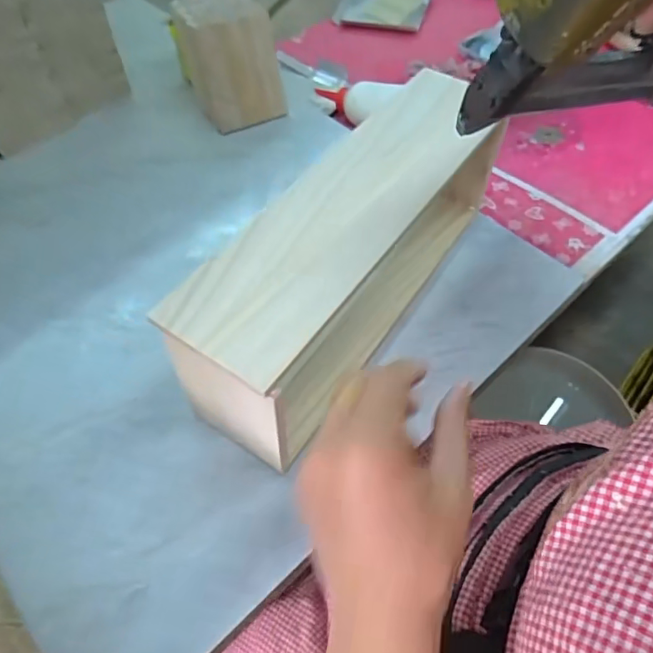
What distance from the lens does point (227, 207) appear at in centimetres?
53.5

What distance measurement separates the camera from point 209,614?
0.322 meters

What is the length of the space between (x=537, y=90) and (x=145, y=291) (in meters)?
0.352

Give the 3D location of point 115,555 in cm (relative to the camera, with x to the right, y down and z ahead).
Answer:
(-13.9, 15.1, 33.8)

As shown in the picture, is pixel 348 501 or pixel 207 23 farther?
pixel 207 23

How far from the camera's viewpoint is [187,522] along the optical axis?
0.351 meters

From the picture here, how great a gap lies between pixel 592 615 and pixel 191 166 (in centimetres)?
53.7

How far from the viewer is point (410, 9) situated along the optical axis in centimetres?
79.8

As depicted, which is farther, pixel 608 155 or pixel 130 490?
pixel 608 155

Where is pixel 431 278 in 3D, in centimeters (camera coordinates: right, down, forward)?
(9.7, -4.4, 47.6)

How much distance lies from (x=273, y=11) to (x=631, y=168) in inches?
26.08

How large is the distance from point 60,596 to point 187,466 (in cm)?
10.7

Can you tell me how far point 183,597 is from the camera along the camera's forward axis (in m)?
0.328

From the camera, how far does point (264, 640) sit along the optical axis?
1.329 feet

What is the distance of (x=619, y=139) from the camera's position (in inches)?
24.11

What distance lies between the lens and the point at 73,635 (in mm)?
312

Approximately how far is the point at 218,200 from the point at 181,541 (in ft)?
1.115

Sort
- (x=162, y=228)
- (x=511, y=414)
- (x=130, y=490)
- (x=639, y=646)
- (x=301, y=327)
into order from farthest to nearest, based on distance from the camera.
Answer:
(x=511, y=414) → (x=162, y=228) → (x=130, y=490) → (x=301, y=327) → (x=639, y=646)

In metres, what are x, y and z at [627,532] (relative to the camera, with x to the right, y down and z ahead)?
(0.106, 0.072, 0.180)

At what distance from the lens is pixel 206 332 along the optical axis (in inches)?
11.53

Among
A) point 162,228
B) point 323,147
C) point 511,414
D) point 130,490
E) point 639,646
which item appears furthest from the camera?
point 511,414

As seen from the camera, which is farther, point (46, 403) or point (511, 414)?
point (511, 414)

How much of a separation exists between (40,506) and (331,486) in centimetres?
24.1
